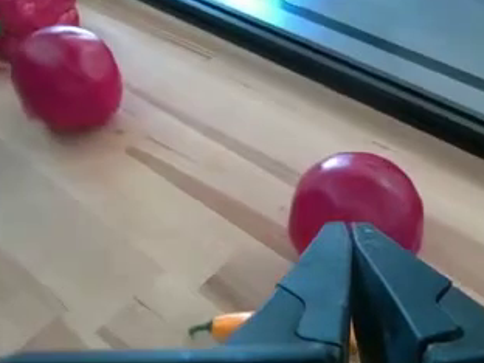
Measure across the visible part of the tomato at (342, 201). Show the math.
Physical size ≈ 6.3 cm
Opposite edges: (292, 201), (421, 203)
Size in the image = √((421 − 292)² + (203 − 201)²) = 129 px
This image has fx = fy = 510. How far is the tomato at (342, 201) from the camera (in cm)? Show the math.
Distance = focal length × physical size ÷ size in the image = 510 × 6.3 ÷ 129 = 24.9 cm
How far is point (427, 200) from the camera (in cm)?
30.9
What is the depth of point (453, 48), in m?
2.01
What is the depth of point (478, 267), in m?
0.28
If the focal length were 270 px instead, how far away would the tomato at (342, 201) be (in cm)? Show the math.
Distance = focal length × physical size ÷ size in the image = 270 × 6.3 ÷ 129 = 13.2 cm
